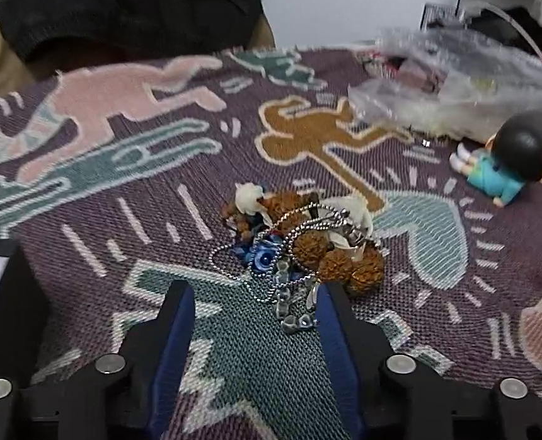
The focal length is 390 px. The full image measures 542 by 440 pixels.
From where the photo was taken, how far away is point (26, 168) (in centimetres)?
29.9

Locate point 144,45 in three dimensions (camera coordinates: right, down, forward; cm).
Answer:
(-20.7, -28.3, 56.4)

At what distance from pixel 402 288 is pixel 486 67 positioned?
1.057 ft

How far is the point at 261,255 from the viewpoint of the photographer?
23.9cm

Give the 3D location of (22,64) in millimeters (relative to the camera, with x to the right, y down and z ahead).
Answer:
(-370, -226, 458)

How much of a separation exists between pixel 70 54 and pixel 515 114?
1.995 feet

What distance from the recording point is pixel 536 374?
0.20 m

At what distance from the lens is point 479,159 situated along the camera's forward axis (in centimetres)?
35.4

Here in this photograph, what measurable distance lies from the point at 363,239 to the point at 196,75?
30.7cm

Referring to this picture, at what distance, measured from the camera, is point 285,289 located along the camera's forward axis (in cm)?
22.1

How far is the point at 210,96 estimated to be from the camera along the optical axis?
425 millimetres

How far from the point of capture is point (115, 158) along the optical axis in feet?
1.06

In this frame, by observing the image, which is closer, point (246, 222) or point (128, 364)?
point (128, 364)

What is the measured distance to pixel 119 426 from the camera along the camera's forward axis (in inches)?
2.57

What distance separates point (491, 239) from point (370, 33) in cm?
88.7

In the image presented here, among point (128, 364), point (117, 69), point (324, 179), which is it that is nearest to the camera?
point (128, 364)

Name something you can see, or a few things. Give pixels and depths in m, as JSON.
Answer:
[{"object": "bench", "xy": [507, 271], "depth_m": 0.267}]

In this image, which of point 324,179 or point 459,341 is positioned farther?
point 324,179
